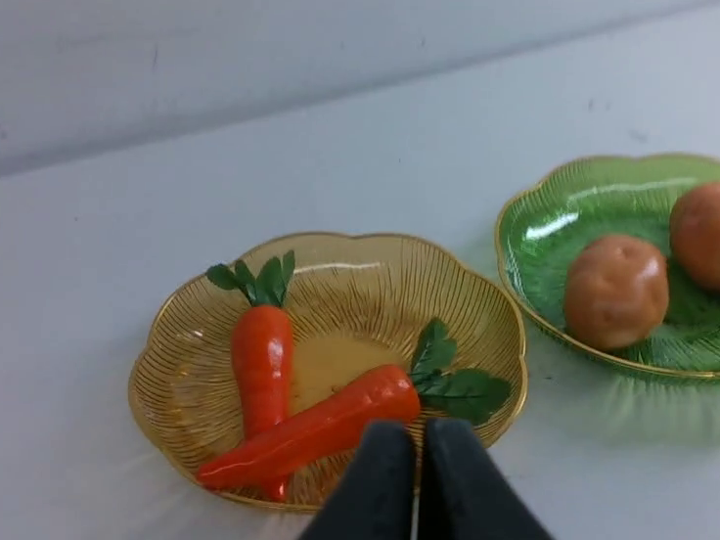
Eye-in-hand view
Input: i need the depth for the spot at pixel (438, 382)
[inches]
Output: The depth is 22.0 in.
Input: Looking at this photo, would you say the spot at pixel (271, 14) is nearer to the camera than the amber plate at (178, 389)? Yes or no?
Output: no
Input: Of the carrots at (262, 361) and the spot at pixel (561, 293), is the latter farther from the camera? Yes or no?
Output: yes
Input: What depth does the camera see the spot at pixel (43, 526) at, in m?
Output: Maybe 0.512 m.
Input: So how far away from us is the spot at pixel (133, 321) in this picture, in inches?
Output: Roughly 25.5 in from the viewpoint.
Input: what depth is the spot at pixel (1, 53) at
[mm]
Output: Its depth is about 750 mm.
